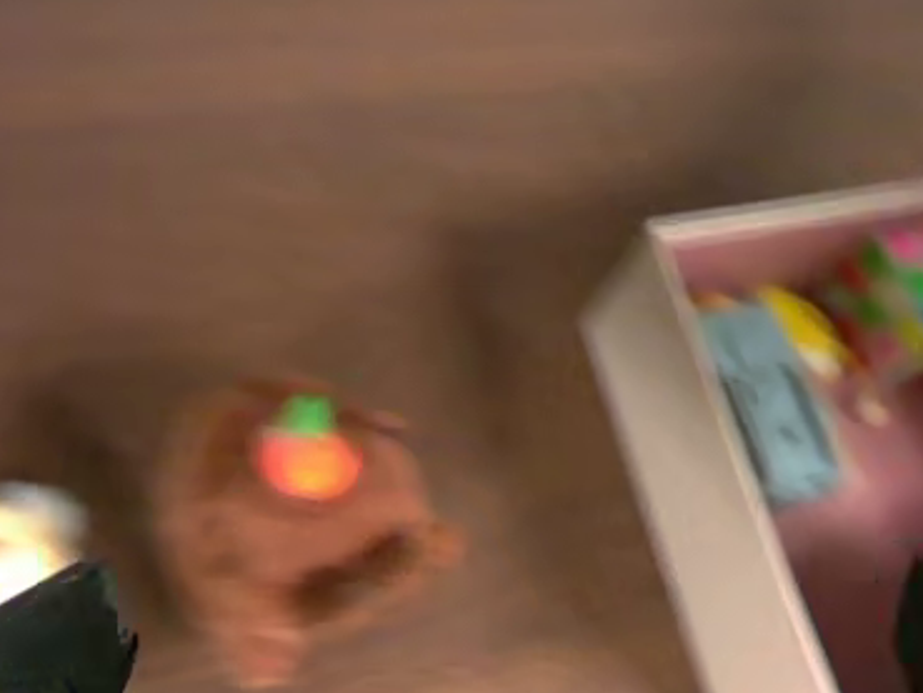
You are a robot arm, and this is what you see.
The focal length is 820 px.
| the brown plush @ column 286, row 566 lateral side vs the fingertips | left |
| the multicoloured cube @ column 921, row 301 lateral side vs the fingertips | right |
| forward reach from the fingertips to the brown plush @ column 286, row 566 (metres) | 0.10 |
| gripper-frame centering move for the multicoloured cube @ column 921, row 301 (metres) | 0.18 right, 0.08 down |
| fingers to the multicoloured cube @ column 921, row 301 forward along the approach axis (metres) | 0.25 |
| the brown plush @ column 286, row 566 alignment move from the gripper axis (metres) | 0.06 left, 0.09 down |
